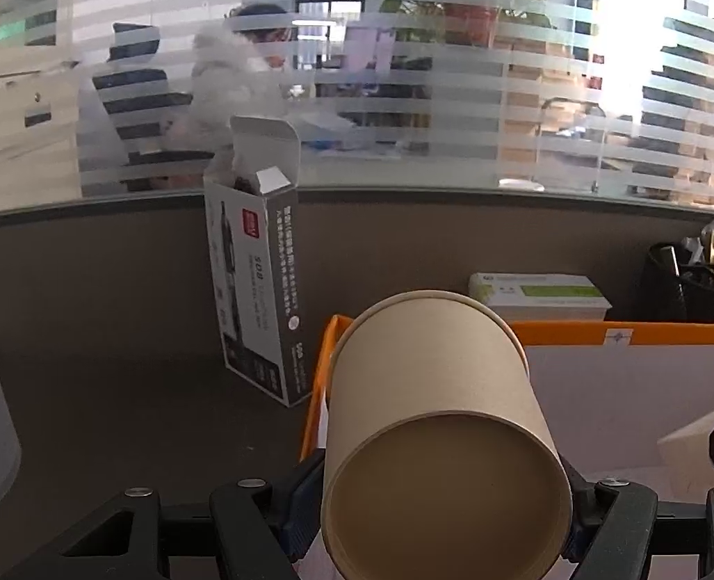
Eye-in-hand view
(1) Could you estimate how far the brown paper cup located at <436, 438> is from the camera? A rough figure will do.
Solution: 9 centimetres
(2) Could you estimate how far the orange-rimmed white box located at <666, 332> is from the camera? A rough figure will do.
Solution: 23 centimetres
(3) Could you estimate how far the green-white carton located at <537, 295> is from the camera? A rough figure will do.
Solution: 34 centimetres
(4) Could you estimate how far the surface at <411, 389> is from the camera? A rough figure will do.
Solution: 10 centimetres
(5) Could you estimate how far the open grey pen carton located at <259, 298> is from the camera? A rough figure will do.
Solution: 32 centimetres
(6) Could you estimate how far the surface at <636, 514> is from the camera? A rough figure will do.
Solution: 8 centimetres
